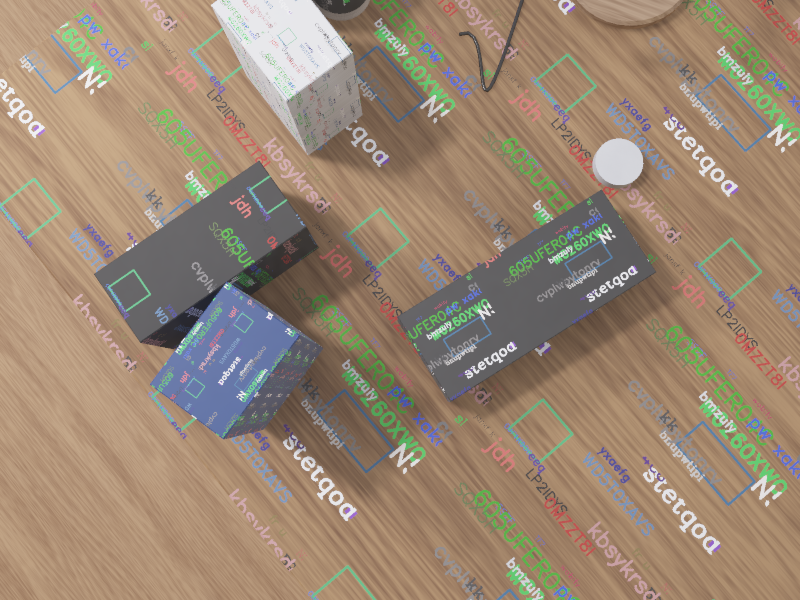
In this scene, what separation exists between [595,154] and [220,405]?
0.408 meters

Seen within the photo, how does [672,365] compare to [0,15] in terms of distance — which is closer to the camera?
[672,365]

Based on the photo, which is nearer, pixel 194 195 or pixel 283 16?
pixel 283 16

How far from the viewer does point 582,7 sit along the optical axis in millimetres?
810

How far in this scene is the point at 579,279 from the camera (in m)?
0.739

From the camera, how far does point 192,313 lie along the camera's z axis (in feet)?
2.340

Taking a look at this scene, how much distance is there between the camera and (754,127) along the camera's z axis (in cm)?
80.6

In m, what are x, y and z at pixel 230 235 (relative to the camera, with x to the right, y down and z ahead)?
(-0.133, -0.051, 0.698)

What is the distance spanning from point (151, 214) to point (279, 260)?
0.144 m

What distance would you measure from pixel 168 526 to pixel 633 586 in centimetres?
84.8

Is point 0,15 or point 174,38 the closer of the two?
point 174,38

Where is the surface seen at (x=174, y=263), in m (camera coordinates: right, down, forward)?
(-0.176, -0.029, 0.696)

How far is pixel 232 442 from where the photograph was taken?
0.780 meters

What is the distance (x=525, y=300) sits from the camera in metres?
0.738

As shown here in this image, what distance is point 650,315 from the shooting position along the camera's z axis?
789 millimetres

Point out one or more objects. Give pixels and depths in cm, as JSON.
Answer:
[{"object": "box", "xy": [236, 365], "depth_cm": 61.3}]

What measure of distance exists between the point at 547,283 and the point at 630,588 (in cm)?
27.3

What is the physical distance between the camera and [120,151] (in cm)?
80.8
